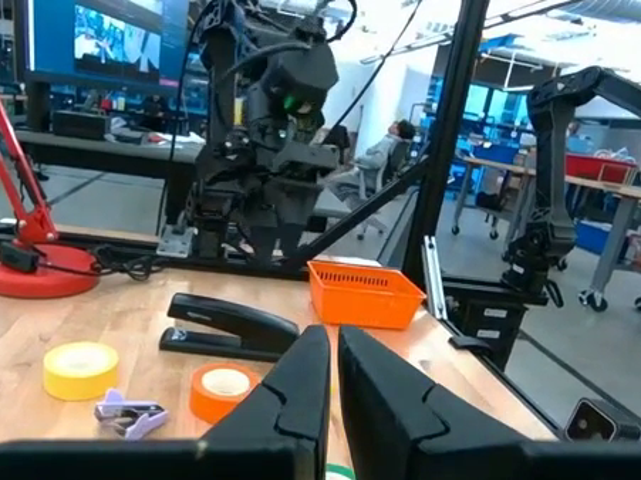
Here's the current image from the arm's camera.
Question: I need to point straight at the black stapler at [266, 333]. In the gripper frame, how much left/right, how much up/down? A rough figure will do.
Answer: In the gripper frame, pointing the fingers straight at the black stapler at [266, 333] calls for a shift of 4 cm to the left and 19 cm down.

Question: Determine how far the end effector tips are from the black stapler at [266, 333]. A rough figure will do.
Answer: The gap between the jaw tips and the black stapler at [266, 333] is about 41 cm.

